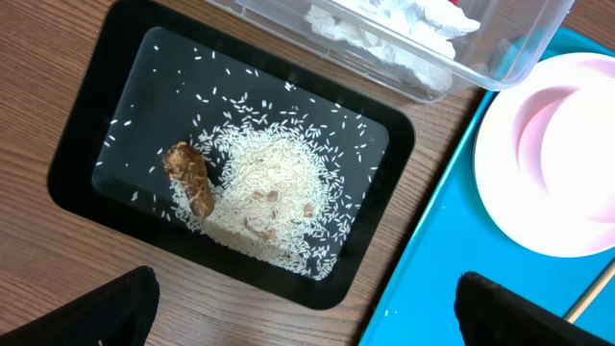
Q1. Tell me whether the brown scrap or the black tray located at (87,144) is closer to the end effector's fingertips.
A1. brown scrap

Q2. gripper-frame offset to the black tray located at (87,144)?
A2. left: 0.197 m / down: 0.026 m / forward: 0.188 m

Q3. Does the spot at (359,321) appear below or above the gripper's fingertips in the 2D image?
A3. below

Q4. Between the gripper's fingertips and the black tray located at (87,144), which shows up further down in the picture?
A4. the gripper's fingertips

